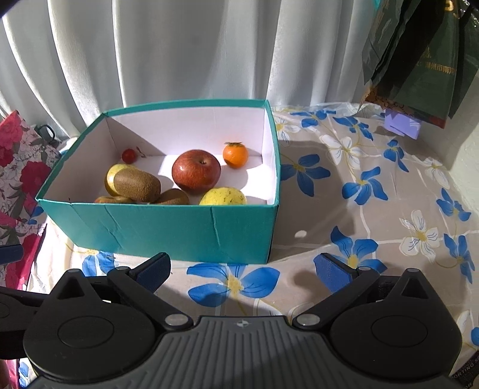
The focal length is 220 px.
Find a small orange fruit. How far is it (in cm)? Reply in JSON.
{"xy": [236, 154], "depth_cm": 34.6}
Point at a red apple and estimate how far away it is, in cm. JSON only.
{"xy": [196, 171], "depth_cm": 29.2}
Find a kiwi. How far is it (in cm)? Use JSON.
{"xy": [136, 185], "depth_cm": 24.9}
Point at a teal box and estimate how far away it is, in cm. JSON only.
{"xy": [168, 230], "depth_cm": 20.6}
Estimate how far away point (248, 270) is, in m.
0.257
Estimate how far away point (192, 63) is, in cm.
41.5
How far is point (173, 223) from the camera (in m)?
0.198
